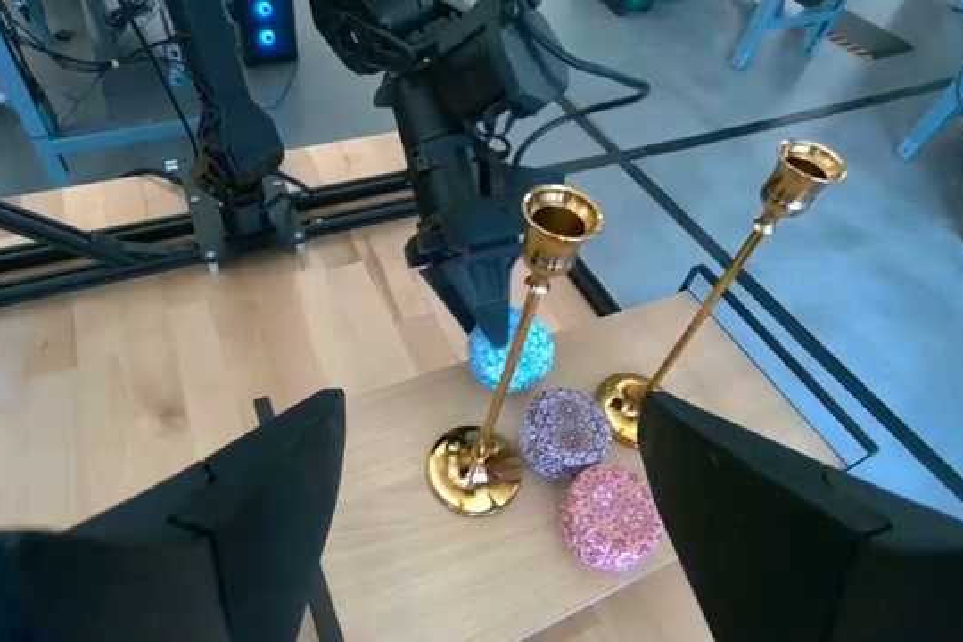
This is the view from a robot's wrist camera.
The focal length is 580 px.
The purplish cup seen at (564, 434) has a width of 62 mm.
Looking through the camera, the pink cup seen at (612, 514) is about 361 mm away.
